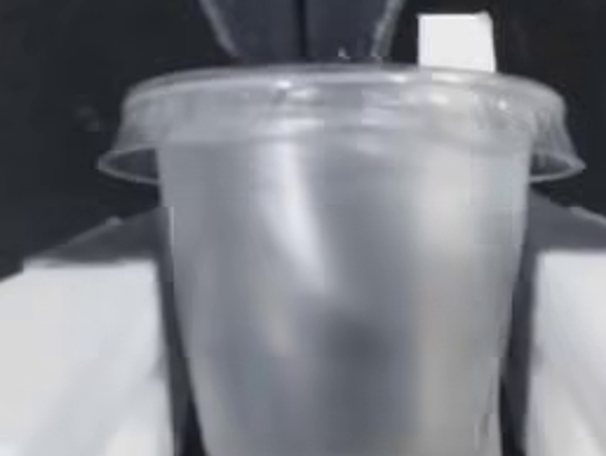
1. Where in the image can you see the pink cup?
I can't answer that: there isn't a pink cup in the photo.
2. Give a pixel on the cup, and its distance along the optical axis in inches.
(337,287), 4.0 inches
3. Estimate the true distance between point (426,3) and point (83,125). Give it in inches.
My estimate is 1.6 inches.
